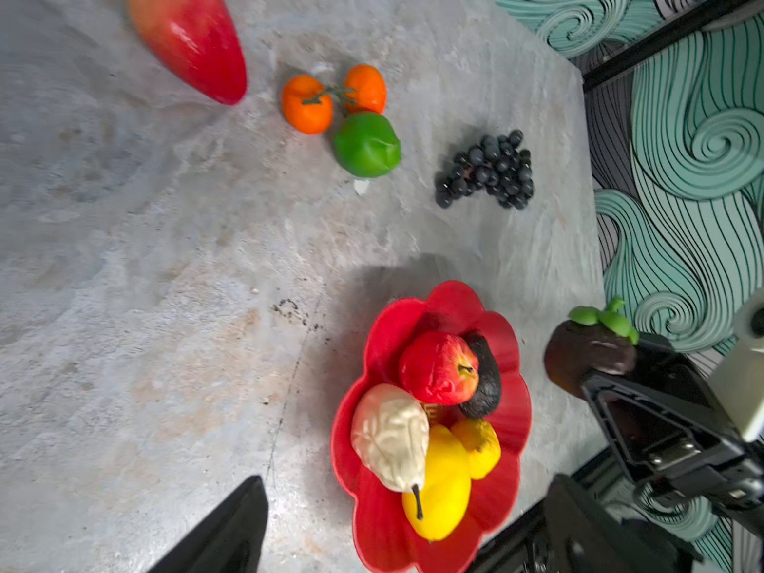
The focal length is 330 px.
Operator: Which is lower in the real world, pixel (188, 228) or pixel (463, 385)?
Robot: Pixel (188, 228) is lower.
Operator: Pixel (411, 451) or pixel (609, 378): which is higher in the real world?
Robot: It's pixel (609, 378).
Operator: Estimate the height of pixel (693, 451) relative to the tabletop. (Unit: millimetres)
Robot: Its height is 221mm.
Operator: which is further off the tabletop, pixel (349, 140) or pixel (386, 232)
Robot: Pixel (349, 140) is higher.
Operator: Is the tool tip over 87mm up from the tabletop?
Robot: yes
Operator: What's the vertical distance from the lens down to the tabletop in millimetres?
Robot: The camera is at 281mm.
